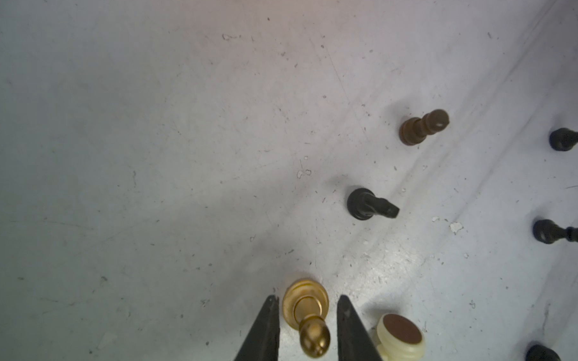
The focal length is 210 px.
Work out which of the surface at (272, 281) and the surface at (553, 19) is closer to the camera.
surface at (272, 281)

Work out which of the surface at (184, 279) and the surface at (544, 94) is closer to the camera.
surface at (184, 279)

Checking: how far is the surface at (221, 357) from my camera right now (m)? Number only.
0.115

